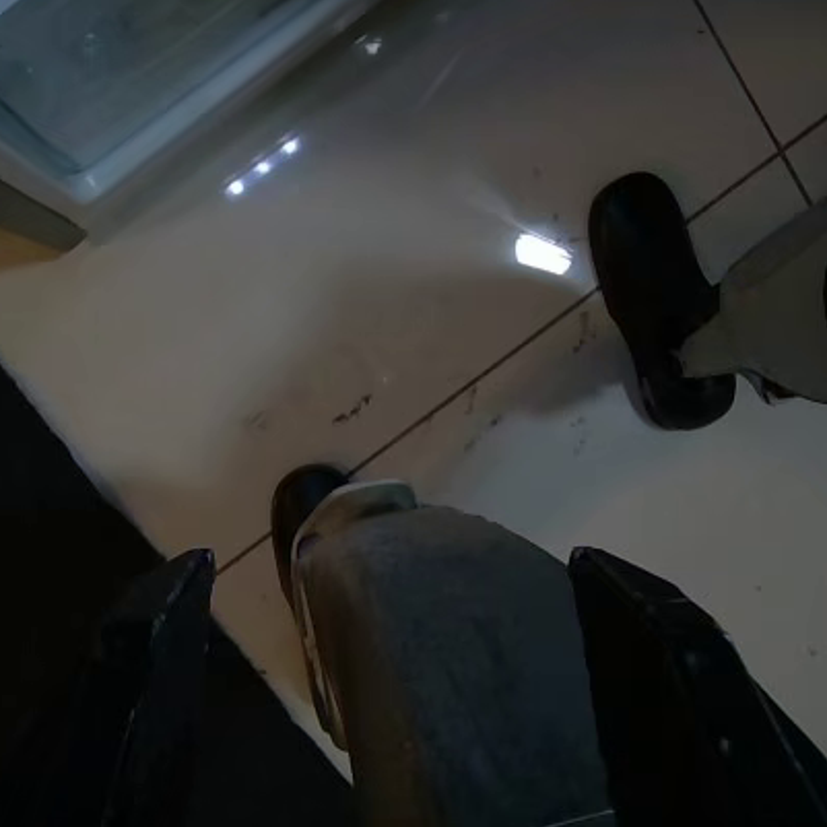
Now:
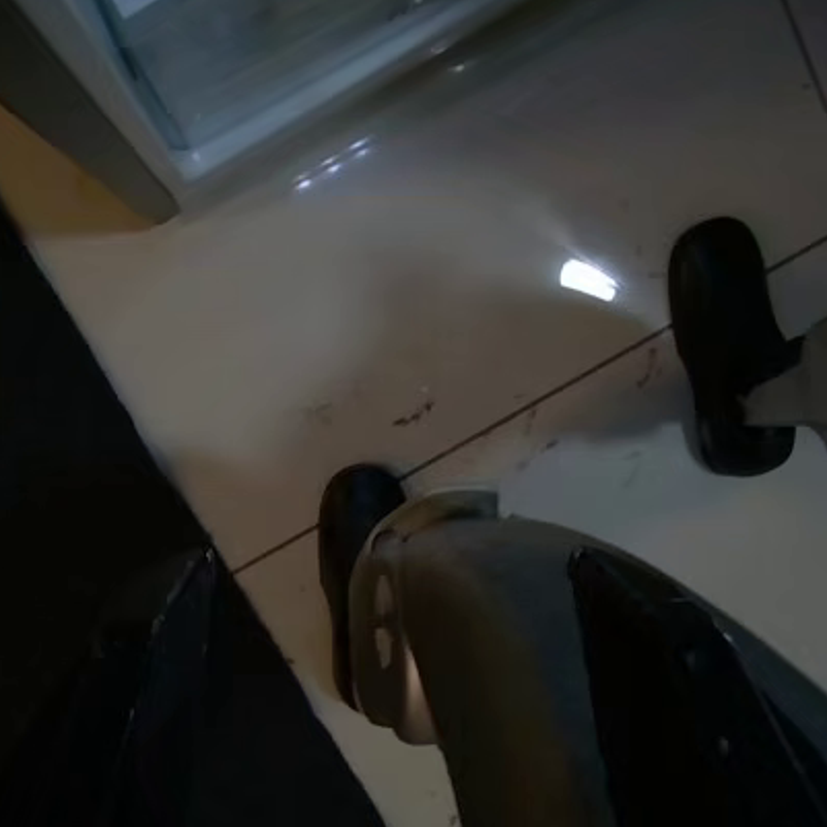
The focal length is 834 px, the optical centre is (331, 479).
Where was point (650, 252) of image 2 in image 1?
[569, 217]
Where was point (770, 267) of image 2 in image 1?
[689, 216]
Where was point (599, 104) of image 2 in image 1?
[497, 74]
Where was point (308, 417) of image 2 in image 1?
[246, 425]
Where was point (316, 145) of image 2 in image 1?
[217, 151]
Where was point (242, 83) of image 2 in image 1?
[119, 99]
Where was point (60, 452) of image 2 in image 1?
[1, 492]
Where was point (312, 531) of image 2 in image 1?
[266, 538]
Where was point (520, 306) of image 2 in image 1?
[445, 287]
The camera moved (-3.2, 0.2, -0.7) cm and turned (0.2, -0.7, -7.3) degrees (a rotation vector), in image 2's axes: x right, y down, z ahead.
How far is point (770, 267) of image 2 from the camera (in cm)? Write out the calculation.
Same point in image 1: (689, 216)
Lens distortion: small
Corrected for the turn = (689, 216) rotated by (-0.2, 0.7, 7.3) degrees = (731, 266)
Parallax in x = 731 − 770 = -39 px
Pixels from centre = 731 − 331 = 400 px
Depth = (focal length × move right − pixels from centre × move ahead) / parallax = (834 × (-3.2) − 400 × (-0.7)) / (-39) = (-2668.8 − (-280)) / (-39) = -2388.8 / (-39) = 61.3 cm
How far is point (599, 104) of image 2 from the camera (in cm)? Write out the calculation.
Same point in image 1: (497, 74)
Lens distortion: small
Corrected for the turn = (497, 74) rotated by (-0.2, 0.7, 7.3) degrees = (557, 101)
Parallax in x = 557 − 599 = -42 px
Pixels from centre = 557 − 331 = 226 px
Depth = (focal length × move right − pixels from centre × move ahead) / parallax = (834 × (-3.2) − 226 × (-0.7)) / (-42) = (-2668.8 − (-158.2)) / (-42) = -2510.6 / (-42) = 59.8 cm
